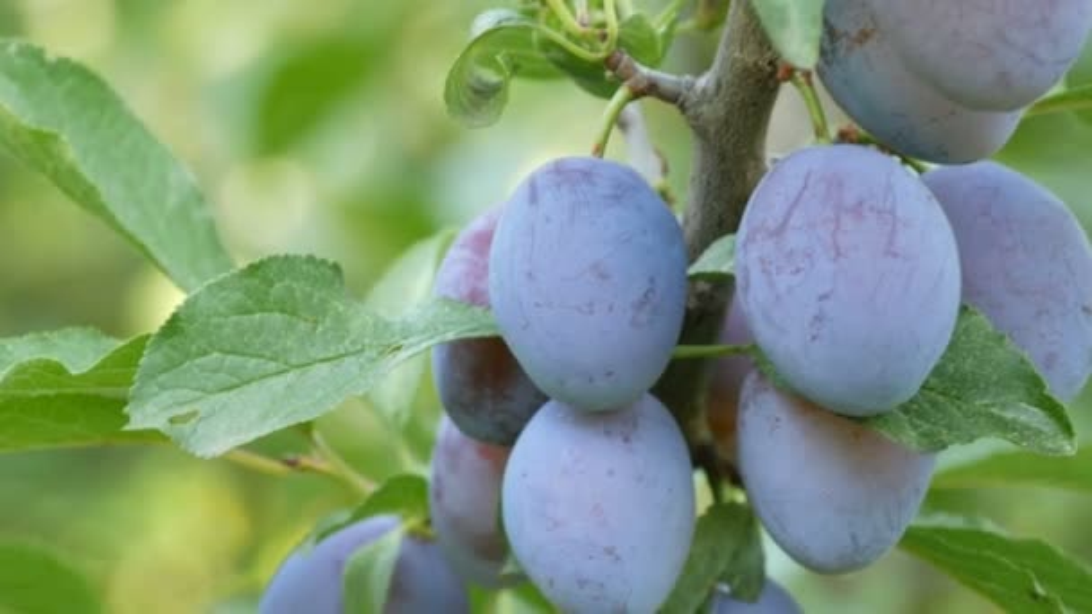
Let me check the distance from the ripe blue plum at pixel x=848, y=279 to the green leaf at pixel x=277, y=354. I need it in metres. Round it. 0.10 metres
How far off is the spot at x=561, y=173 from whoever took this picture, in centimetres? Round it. 43 centimetres
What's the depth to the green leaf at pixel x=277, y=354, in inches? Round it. 17 inches
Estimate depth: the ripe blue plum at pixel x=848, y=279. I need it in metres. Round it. 0.40 metres
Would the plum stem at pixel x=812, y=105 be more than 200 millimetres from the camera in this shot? yes
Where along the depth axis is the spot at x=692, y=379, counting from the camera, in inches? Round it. 19 inches
